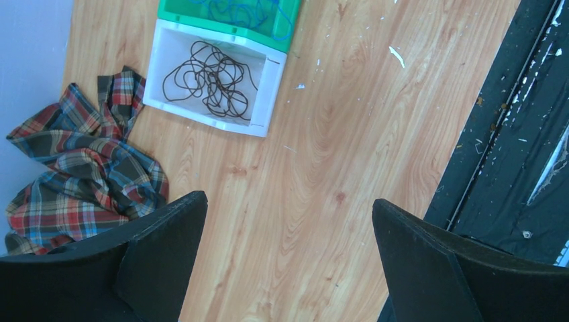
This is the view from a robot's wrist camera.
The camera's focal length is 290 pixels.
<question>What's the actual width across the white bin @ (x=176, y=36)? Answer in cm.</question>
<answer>11.9</answer>
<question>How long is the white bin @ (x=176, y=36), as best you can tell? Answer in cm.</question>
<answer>18.7</answer>
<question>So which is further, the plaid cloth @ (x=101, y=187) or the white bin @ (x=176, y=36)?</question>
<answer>plaid cloth</answer>
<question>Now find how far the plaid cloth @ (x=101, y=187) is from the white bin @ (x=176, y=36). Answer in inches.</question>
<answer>12.0</answer>
